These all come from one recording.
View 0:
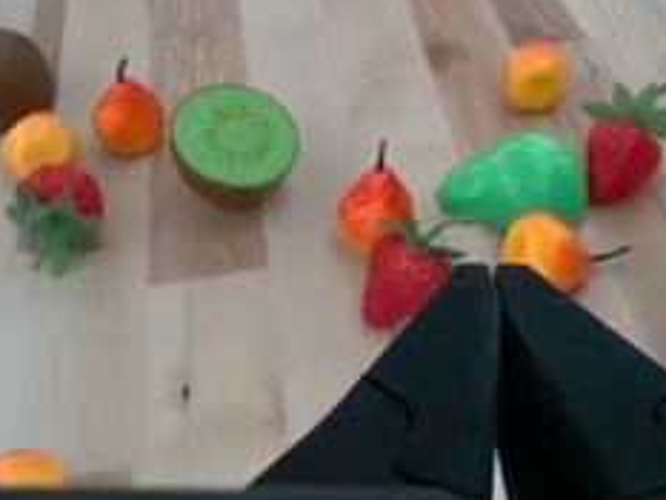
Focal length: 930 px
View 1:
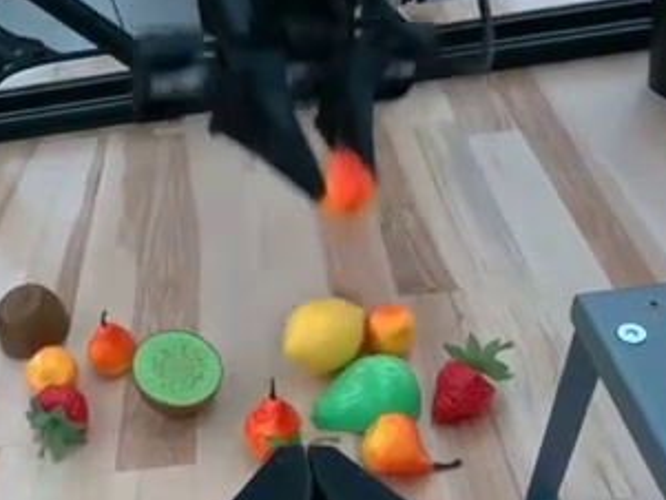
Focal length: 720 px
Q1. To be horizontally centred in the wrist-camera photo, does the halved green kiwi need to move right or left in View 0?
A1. right

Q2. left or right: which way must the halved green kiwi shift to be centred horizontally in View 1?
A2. right

